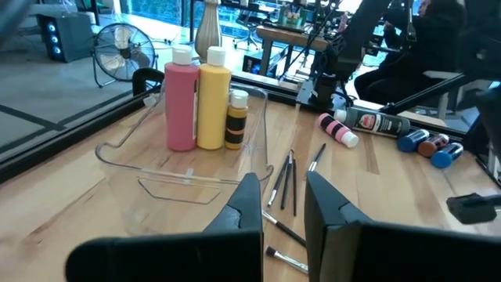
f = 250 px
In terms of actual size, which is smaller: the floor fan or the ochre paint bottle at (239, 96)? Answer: the ochre paint bottle
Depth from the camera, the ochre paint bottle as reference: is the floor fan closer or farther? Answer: farther
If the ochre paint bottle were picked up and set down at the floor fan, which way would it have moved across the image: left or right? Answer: left
